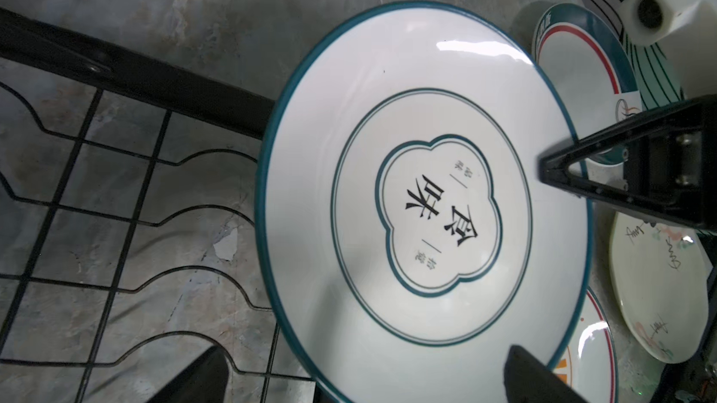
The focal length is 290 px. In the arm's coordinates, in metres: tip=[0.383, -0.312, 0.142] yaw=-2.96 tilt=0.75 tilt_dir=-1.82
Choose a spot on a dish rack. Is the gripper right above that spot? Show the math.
Dish rack: pixel (95, 68)
Going straight down, the gripper lands at: (339, 331)
Error right in the image ≈ -0.116 m
Error up in the image ≈ 0.115 m
Image right, in the arm's axes = (cos(yaw), sin(yaw)) = (cos(-2.96), sin(-2.96)) = (-0.984, -0.181)
Image up, in the arm's axes = (-sin(yaw), cos(yaw)) = (0.181, -0.984)
Move = error right · image right + error up · image up = -0.116 · (-0.984, -0.181) + 0.115 · (0.181, -0.984) = (0.135, -0.092) m
New position = tip + move = (0.383, -0.312) + (0.135, -0.092) = (0.518, -0.404) m
Distance to move = √(0.135² + (-0.092)²) = 0.163 m
Lined up (within 0.02 m)? 0.163 ≥ 0.02, so no
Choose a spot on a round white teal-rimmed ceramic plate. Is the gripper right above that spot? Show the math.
Round white teal-rimmed ceramic plate: pixel (424, 254)
Going straight down, the gripper lands at: (339, 331)
Error right in the image ≈ 0.049 m
Error up in the image ≈ 0.030 m
Image right, in the arm's axes = (cos(yaw), sin(yaw)) = (cos(-2.96), sin(-2.96)) = (-0.984, -0.181)
Image up, in the arm's axes = (-sin(yaw), cos(yaw)) = (0.181, -0.984)
Move = error right · image right + error up · image up = 0.049 · (-0.984, -0.181) + 0.030 · (0.181, -0.984) = (-0.043, -0.038) m
New position = tip + move = (0.383, -0.312) + (-0.043, -0.038) = (0.340, -0.350) m
Distance to move = √((-0.043)² + (-0.038)²) = 0.057 m
Lined up (within 0.02 m)? 0.057 ≥ 0.02, so no
